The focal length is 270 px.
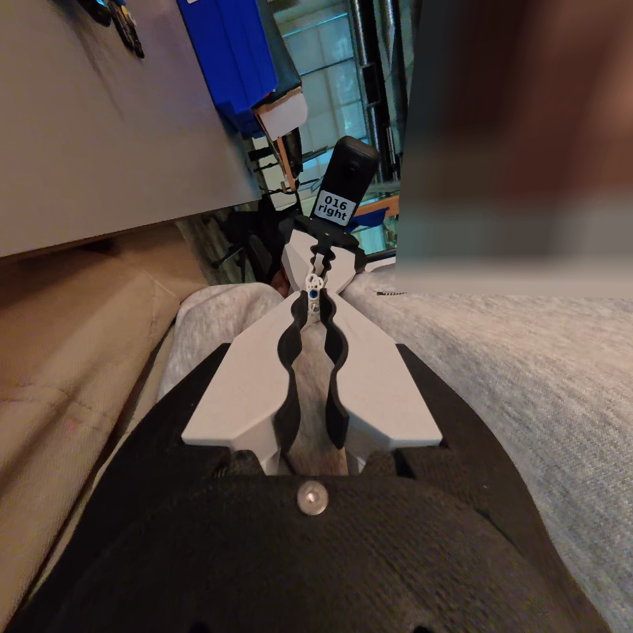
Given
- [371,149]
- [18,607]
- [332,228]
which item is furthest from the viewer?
[332,228]

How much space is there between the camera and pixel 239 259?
8.567 feet

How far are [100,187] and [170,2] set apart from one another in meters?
0.39

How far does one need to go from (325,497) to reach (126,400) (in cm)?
12.0

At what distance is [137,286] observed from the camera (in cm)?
15.3

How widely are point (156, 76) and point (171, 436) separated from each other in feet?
0.97

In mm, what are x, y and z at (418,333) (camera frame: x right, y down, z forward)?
(60, 10, 157)

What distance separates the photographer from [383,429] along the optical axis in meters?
0.07

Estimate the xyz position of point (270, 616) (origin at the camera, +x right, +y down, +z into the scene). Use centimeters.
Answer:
(-0.6, 4.2, 3.8)

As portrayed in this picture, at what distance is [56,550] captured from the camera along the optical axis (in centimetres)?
9.3

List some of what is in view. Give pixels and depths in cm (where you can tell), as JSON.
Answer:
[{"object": "blue bin", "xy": [233, 51], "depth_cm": 37.6}, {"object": "grey table", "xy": [103, 137], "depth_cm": 13.4}, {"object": "small white lego beam", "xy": [314, 282]}]

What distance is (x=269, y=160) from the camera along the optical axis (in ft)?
12.76

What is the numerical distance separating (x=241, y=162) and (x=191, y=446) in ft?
1.81

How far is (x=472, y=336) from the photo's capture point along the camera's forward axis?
145 mm

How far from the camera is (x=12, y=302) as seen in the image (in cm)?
10.9

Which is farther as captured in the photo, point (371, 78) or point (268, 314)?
point (371, 78)

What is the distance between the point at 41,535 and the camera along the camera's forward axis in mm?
90

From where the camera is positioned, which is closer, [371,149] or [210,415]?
[210,415]
